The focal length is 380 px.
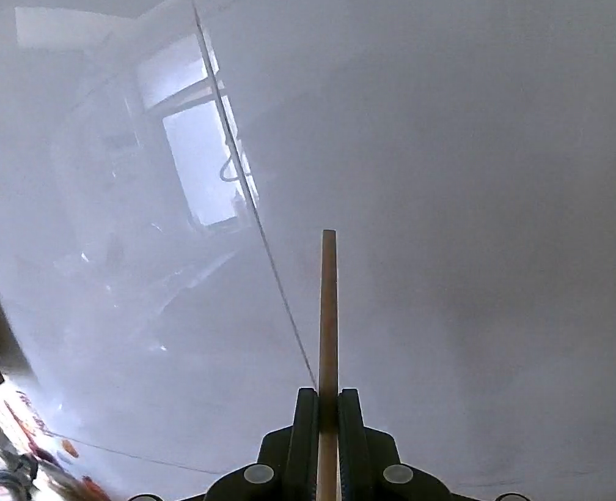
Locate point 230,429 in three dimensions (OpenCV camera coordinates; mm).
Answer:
(-63, 136, 264)

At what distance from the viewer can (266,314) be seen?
21.6cm

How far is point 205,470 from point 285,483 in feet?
0.949

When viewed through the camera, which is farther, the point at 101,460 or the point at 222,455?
the point at 101,460

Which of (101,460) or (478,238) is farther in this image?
(101,460)

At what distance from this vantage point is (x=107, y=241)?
0.243 m

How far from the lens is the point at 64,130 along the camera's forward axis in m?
0.225

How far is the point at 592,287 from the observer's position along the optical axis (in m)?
0.147

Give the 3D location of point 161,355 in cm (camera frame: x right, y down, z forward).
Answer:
(-11.2, 7.6, 26.1)

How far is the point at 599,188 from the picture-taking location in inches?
5.30

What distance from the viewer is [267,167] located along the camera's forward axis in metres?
0.188

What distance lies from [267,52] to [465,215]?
4.90 inches

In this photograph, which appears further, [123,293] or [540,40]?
[123,293]

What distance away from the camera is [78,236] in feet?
0.827

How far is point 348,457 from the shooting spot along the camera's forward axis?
0.254 feet

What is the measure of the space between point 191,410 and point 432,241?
22.6 cm
